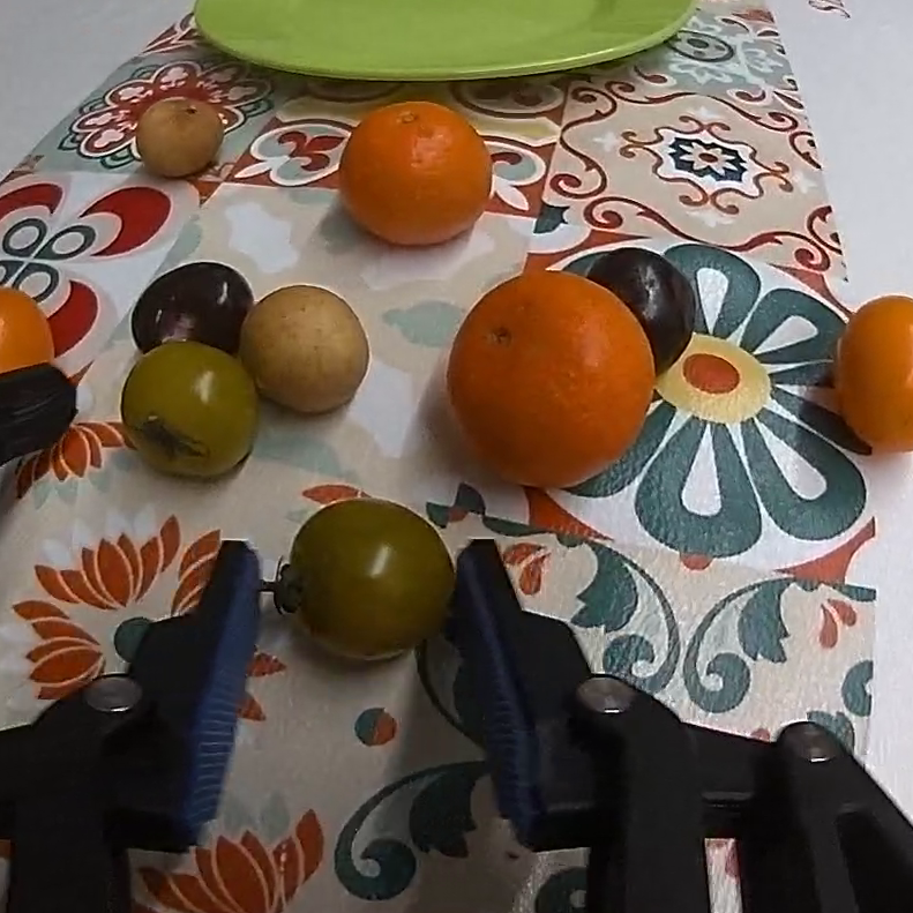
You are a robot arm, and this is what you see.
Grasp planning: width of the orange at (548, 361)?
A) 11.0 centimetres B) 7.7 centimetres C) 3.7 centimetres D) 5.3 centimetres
C
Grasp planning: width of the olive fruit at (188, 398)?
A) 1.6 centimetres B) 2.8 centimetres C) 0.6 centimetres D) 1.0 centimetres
B
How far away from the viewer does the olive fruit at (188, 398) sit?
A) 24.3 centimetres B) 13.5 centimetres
B
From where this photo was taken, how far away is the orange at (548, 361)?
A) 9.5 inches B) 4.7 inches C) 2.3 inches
B
